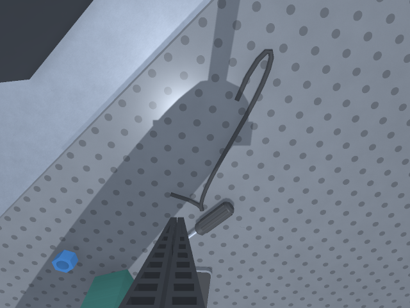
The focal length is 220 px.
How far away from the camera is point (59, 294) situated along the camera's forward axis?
0.344m

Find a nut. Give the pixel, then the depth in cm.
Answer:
[66, 257], 29.9 cm

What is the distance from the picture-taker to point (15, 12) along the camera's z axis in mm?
503

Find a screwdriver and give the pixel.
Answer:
(213, 219)

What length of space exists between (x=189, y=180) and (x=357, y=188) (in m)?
0.216

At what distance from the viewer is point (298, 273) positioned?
338 millimetres

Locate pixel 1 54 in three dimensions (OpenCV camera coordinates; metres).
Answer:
(-0.543, -0.265, 0.581)

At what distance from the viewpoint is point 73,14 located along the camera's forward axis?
26.74 inches

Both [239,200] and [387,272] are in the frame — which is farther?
[387,272]

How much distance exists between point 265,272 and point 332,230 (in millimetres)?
119

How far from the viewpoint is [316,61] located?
8.57 inches

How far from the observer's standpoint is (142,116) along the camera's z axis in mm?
236

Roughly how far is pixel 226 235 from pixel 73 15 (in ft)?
2.623

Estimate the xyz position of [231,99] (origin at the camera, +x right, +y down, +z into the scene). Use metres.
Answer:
(0.028, -0.058, 0.231)

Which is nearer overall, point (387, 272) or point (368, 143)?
point (368, 143)

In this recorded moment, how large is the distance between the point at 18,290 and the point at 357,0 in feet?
1.877

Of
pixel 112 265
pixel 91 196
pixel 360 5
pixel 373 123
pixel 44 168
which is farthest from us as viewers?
pixel 44 168

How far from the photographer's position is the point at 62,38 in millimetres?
736

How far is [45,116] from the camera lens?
0.840m
